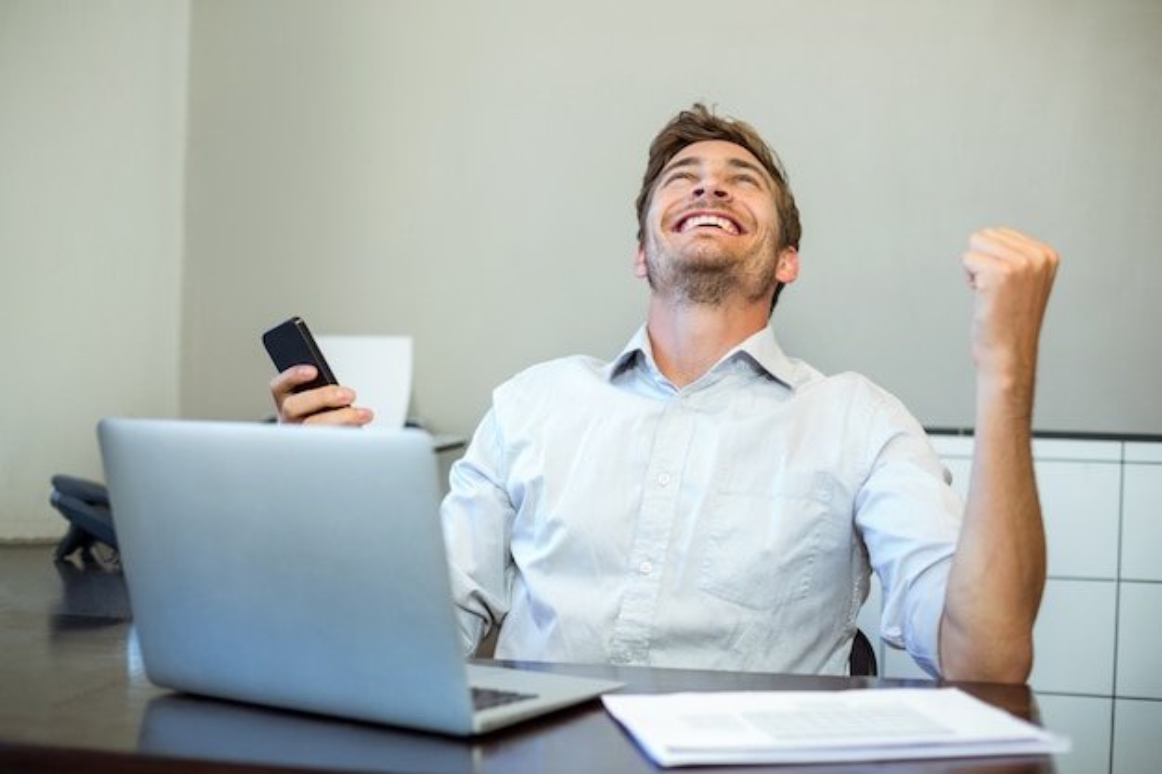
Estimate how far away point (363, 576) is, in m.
0.932
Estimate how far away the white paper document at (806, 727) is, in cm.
89.8
